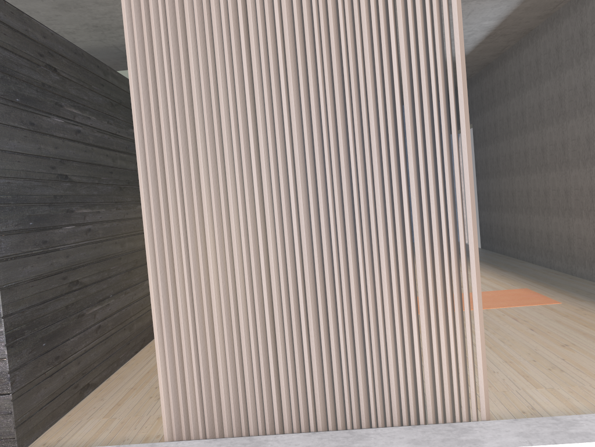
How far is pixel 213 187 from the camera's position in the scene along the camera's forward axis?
5.68 ft

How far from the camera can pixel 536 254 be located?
6.36 metres

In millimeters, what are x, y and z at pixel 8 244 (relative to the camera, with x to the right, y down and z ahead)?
(-1344, 99, 2395)

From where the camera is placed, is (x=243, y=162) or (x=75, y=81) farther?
(x=75, y=81)

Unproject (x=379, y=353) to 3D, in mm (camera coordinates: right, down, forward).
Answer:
(279, 441, 1759)

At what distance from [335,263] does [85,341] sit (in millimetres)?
2020

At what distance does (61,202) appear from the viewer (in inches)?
115

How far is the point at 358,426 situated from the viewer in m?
1.76

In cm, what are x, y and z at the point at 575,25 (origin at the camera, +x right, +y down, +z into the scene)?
(270, -192, 500)

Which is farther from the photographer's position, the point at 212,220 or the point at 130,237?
the point at 130,237

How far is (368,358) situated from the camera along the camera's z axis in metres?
1.74

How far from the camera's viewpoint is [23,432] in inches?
94.1

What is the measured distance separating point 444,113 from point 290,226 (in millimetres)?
631

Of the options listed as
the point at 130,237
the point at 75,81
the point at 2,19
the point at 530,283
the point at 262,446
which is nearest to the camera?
the point at 262,446

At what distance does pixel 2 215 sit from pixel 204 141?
4.07 feet

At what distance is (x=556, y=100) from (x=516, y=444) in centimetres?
492

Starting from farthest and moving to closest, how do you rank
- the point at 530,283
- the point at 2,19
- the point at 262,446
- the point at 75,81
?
the point at 530,283 → the point at 75,81 → the point at 2,19 → the point at 262,446

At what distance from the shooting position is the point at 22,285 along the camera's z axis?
2482 mm

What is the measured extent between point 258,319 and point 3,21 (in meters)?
1.99

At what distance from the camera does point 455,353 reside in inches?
68.7

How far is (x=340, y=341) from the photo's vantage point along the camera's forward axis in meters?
1.74

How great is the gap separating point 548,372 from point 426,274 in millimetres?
1518

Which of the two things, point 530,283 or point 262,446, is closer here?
point 262,446
